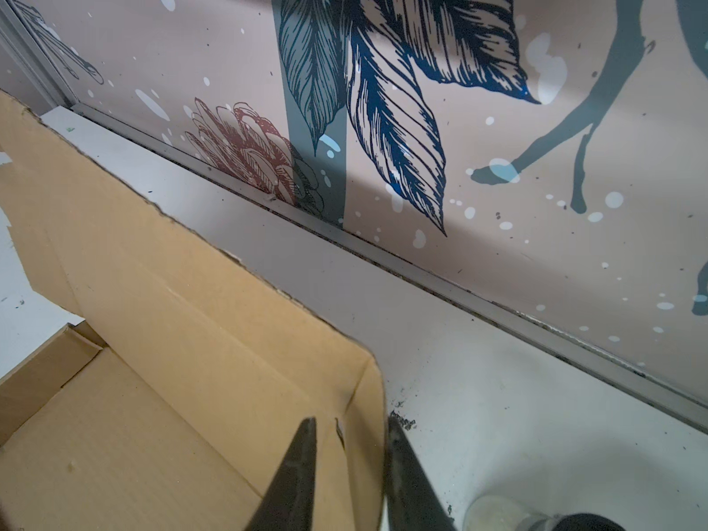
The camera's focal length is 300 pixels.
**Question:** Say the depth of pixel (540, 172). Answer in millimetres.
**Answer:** 263 mm

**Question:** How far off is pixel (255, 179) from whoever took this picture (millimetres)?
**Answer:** 478 mm

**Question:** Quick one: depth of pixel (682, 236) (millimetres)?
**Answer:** 241 mm

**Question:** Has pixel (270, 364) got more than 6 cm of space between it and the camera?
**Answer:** yes

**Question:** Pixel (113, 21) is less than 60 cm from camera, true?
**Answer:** yes

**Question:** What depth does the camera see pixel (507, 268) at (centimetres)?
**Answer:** 35.4 cm

